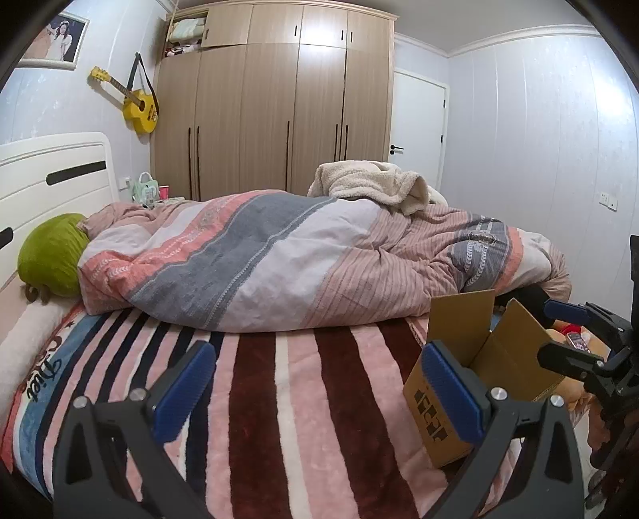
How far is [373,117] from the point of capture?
1.80 meters

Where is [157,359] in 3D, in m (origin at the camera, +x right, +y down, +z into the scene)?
(-0.307, 0.171, 0.372)

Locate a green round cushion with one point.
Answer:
[50,256]

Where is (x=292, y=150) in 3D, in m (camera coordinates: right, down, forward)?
(-0.216, -0.995, 1.860)

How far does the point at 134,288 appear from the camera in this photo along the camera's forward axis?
16.76 inches

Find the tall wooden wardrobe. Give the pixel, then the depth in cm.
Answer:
[280, 100], 163.2 cm

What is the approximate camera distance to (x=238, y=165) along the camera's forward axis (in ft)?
6.04

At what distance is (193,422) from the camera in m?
0.28

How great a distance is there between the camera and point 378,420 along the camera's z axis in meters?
0.30

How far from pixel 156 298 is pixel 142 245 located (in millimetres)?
248

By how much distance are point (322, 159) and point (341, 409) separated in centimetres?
197.8

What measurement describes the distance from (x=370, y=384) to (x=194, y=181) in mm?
2103

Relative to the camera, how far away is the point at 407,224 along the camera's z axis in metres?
0.78

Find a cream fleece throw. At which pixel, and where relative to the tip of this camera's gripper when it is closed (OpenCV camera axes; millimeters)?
(372,182), offset (181, -334, 652)

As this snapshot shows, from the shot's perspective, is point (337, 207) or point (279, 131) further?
point (279, 131)

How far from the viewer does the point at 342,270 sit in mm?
493

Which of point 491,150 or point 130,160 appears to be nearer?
point 130,160

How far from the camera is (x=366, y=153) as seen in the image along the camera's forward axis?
76.80 inches

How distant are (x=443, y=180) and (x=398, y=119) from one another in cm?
93.7

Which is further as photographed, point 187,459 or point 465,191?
point 465,191
